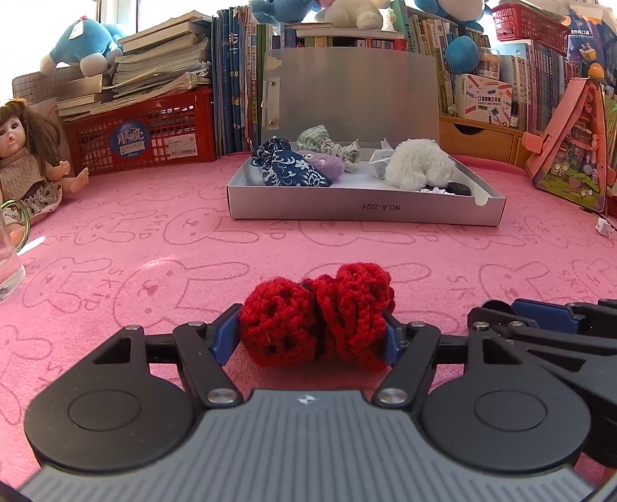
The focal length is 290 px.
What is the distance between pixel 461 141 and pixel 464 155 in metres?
0.028

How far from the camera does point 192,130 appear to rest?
18.68 inches

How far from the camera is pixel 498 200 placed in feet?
0.848

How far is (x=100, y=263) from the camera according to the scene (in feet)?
0.719

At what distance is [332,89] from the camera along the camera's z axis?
0.456m

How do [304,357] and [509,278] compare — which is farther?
[509,278]

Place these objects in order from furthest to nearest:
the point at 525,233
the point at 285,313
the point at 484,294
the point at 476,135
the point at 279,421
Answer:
the point at 476,135 → the point at 525,233 → the point at 484,294 → the point at 285,313 → the point at 279,421

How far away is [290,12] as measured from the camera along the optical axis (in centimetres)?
42.8

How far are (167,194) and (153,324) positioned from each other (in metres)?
0.252

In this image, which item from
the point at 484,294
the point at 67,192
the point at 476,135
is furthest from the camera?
the point at 476,135

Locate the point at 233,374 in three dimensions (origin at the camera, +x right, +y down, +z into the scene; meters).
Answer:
(-0.039, 0.069, 0.138)

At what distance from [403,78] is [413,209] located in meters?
0.319

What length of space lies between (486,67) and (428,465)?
0.652m

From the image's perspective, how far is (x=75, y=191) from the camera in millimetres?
358

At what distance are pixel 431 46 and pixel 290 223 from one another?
0.502 metres

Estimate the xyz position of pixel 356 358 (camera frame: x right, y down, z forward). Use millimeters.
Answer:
(21, 51, 121)

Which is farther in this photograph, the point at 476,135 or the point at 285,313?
the point at 476,135

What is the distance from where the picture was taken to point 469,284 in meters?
0.194

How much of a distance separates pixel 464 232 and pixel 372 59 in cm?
36.3

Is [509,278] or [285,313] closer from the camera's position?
[285,313]

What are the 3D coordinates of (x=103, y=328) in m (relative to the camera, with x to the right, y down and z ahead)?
(-0.141, 0.058, 0.155)

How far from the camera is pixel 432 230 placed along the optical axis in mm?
267

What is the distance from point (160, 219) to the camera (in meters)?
0.293
